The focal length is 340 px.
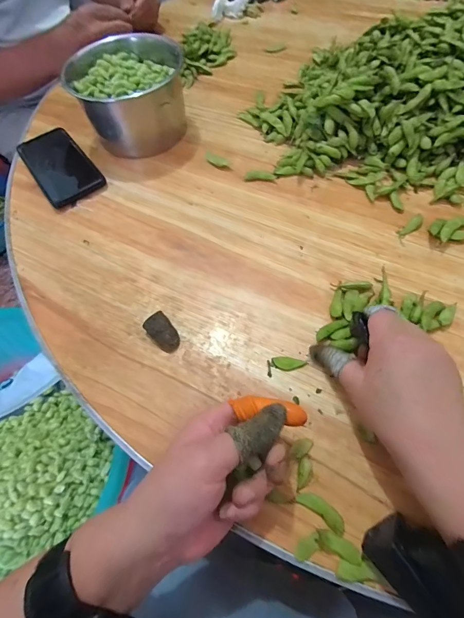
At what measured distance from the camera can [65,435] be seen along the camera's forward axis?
510mm

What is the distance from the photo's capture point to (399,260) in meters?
0.36

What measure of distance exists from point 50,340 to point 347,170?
40.5 centimetres

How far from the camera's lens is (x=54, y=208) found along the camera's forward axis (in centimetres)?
43.8

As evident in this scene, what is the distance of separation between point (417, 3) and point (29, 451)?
1.04 meters

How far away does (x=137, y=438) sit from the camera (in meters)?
0.29

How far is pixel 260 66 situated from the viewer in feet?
1.92

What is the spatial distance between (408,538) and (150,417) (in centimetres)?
21.2

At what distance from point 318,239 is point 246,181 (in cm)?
13.0

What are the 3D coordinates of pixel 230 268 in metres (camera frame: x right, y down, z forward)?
(-0.002, -0.046, 0.378)

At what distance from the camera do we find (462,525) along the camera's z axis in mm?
193

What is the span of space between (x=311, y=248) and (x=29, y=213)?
367mm

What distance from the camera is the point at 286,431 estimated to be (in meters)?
0.29

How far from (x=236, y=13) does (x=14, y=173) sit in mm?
538

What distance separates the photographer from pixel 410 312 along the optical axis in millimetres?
328

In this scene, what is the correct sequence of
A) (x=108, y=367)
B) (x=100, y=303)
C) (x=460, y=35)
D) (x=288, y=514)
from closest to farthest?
(x=288, y=514), (x=108, y=367), (x=100, y=303), (x=460, y=35)

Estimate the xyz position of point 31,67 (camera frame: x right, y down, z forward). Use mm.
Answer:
(-424, -510, 711)

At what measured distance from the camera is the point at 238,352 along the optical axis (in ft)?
1.07

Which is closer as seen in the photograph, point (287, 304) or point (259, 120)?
point (287, 304)

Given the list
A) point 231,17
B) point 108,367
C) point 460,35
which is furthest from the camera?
point 231,17

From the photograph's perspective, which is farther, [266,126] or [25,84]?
[25,84]

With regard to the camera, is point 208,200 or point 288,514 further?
point 208,200

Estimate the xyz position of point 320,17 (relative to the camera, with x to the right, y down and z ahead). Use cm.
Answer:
(17.2, -57.0, 65.8)
